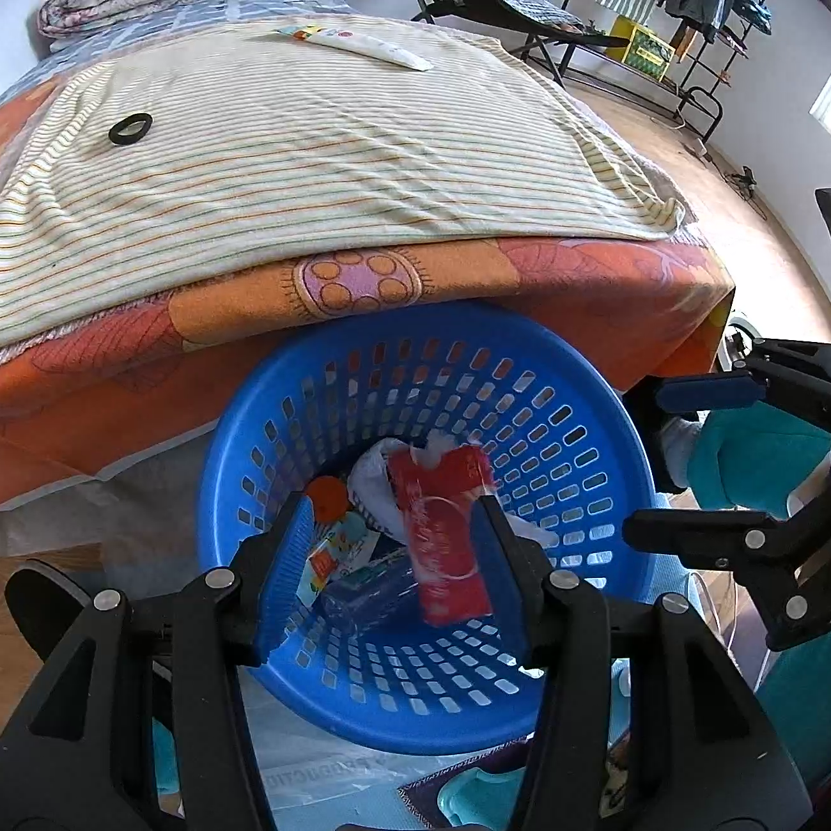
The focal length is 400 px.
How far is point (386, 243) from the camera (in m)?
0.169
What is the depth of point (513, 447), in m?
0.316
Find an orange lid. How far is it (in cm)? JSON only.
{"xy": [326, 495], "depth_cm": 35.9}
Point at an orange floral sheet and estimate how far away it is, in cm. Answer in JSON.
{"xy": [67, 378], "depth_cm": 13.1}
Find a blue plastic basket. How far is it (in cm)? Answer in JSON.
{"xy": [591, 435], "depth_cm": 23.5}
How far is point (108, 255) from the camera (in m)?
0.142
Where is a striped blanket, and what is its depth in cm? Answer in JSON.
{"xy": [292, 167], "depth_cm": 17.8}
